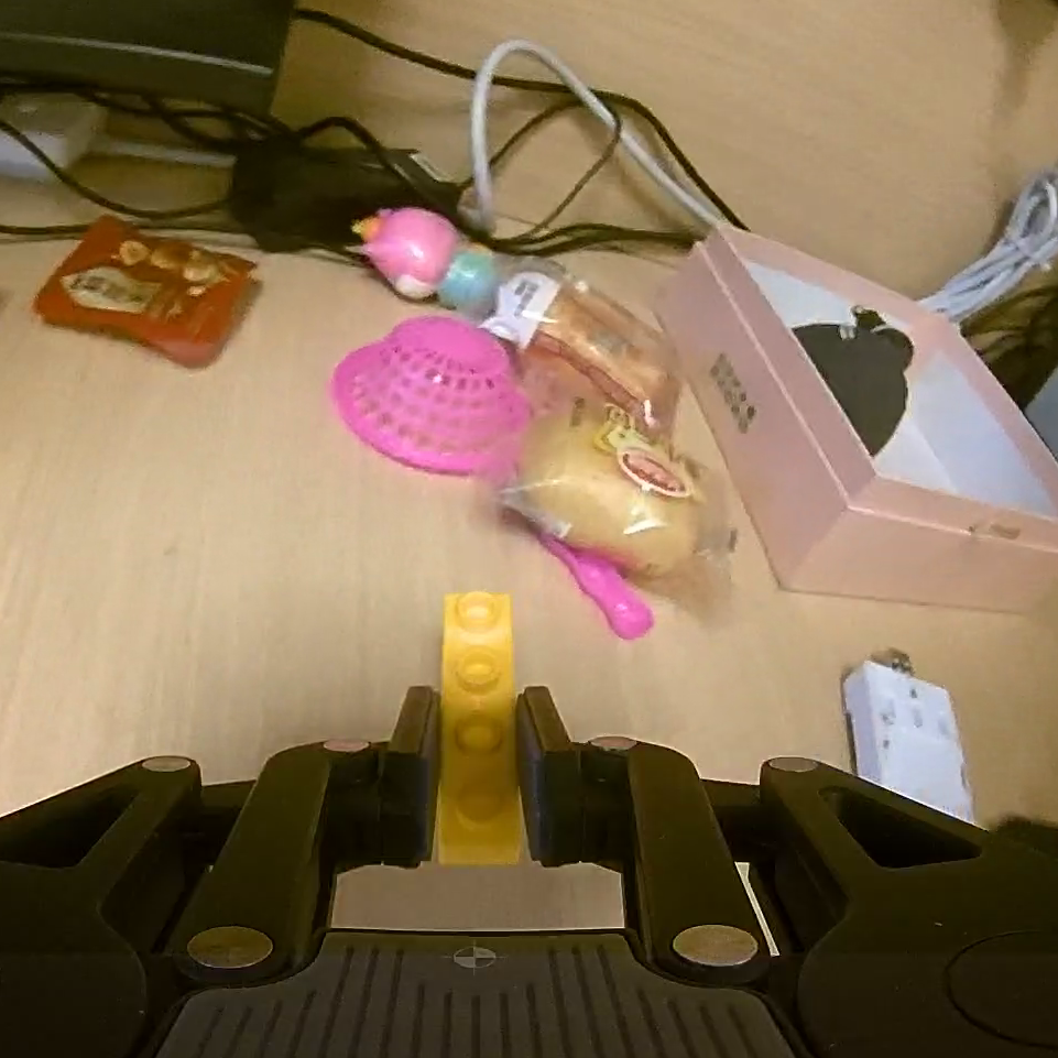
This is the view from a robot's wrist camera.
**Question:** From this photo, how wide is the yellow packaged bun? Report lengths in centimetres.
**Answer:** 4.5

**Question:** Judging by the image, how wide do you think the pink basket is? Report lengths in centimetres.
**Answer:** 6.4

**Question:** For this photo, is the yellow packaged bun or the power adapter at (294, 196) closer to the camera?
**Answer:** yellow packaged bun

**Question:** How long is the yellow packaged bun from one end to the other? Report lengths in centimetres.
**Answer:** 6.7

